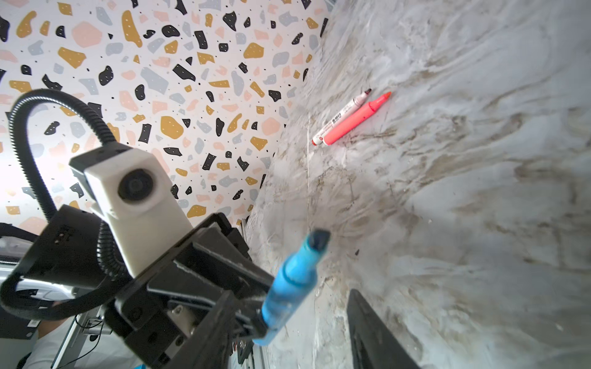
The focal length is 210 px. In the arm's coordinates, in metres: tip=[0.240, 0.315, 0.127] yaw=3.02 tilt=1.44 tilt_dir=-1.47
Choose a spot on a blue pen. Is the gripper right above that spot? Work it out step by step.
Blue pen: pixel (296, 278)
Where the gripper would land: (288, 300)
Error right in the image: about 0.024 m
Error up in the image: about -0.003 m
Image right, in the arm's axes = (cos(yaw), sin(yaw)) = (cos(3.02), sin(3.02)) = (-0.993, 0.121)
Image up, in the arm's axes = (-sin(yaw), cos(yaw)) = (-0.121, -0.993)
Move = error right * image right + error up * image up = 0.024 * (-0.993, 0.121) + (-0.003) * (-0.121, -0.993) = (-0.023, 0.006) m
Goal = tip + move = (0.240, 0.315) + (-0.023, 0.006) = (0.217, 0.321) m
Length of the move = sqrt((-0.023)^2 + 0.006^2) = 0.024 m
Lined up (within 0.02 m)? 0.024 >= 0.02, so no
